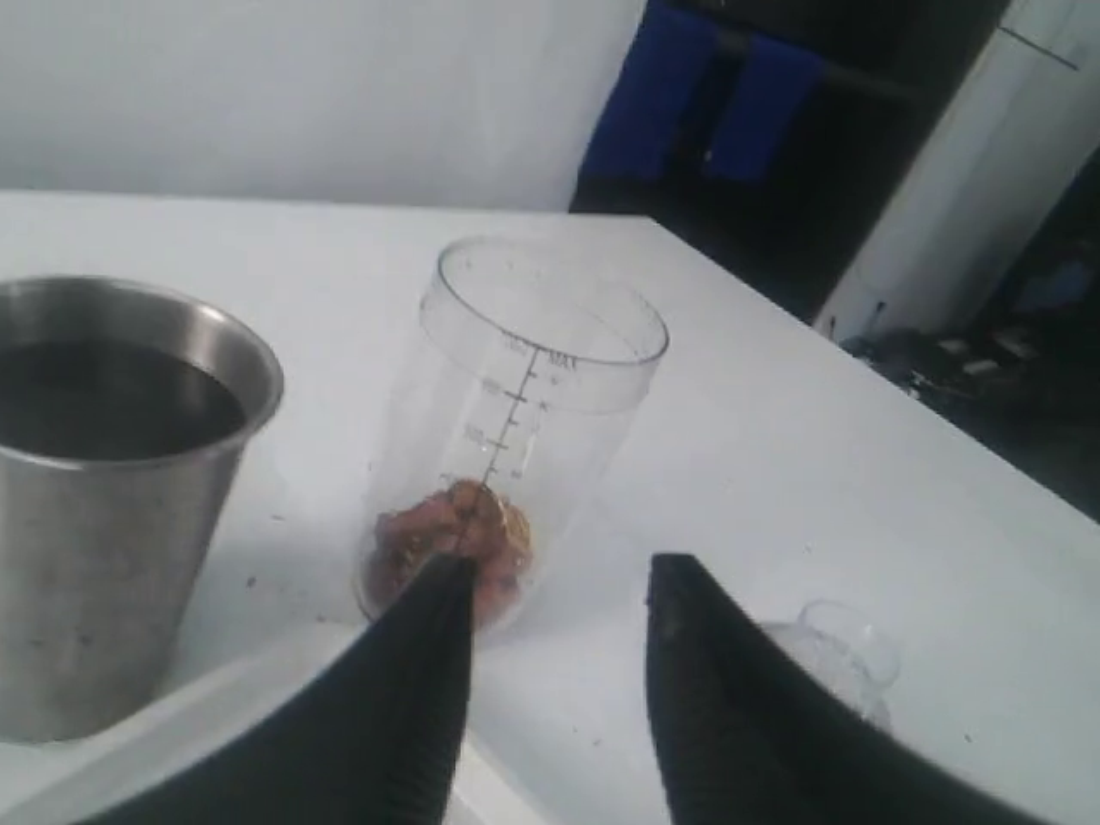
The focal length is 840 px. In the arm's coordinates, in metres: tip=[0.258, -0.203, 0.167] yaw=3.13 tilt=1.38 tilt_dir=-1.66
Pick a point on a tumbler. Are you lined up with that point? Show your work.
Tumbler: at (112, 490)
Where the gripper would land if lowered vertically: below the image
Error right in the image: about -0.084 m
Error up in the image: about 0.073 m
Image right, in the arm's axes = (cos(yaw), sin(yaw)) = (cos(3.13), sin(3.13)) = (-1.000, 0.012)
Image up, in the arm's axes = (-sin(yaw), cos(yaw)) = (-0.012, -1.000)
Move = error right * image right + error up * image up = -0.084 * (-1.000, 0.012) + 0.073 * (-0.012, -1.000) = (0.083, -0.074) m
Target = tip + move = (0.258, -0.203) + (0.083, -0.074) = (0.341, -0.277) m
Length of the move = sqrt(0.083^2 + (-0.074)^2) = 0.111 m
Lined up (within 0.02 m)? 0.111 >= 0.02, so no
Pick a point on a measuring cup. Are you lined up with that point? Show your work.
Measuring cup: at (525, 415)
Where the gripper would land if lowered vertically: below the image
Error right in the image: about 0.016 m
Error up in the image: about 0.144 m
Image right, in the arm's axes = (cos(yaw), sin(yaw)) = (cos(3.13), sin(3.13)) = (-1.000, 0.012)
Image up, in the arm's axes = (-sin(yaw), cos(yaw)) = (-0.012, -1.000)
Move = error right * image right + error up * image up = 0.016 * (-1.000, 0.012) + 0.144 * (-0.012, -1.000) = (-0.018, -0.144) m
Target = tip + move = (0.258, -0.203) + (-0.018, -0.144) = (0.240, -0.347) m
Length of the move = sqrt((-0.018)^2 + (-0.144)^2) = 0.145 m
Lined up (within 0.02 m)? 0.145 >= 0.02, so no
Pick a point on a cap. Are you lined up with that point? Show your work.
Cap: at (829, 645)
Where the gripper would land if lowered vertically: below the image
Error right in the image: about 0.156 m
Error up in the image: about 0.132 m
Image right, in the arm's axes = (cos(yaw), sin(yaw)) = (cos(3.13), sin(3.13)) = (-1.000, 0.012)
Image up, in the arm's axes = (-sin(yaw), cos(yaw)) = (-0.012, -1.000)
Move = error right * image right + error up * image up = 0.156 * (-1.000, 0.012) + 0.132 * (-0.012, -1.000) = (-0.158, -0.130) m
Target = tip + move = (0.258, -0.203) + (-0.158, -0.130) = (0.100, -0.333) m
Length of the move = sqrt((-0.158)^2 + (-0.130)^2) = 0.205 m
Lined up (within 0.02 m)? 0.205 >= 0.02, so no
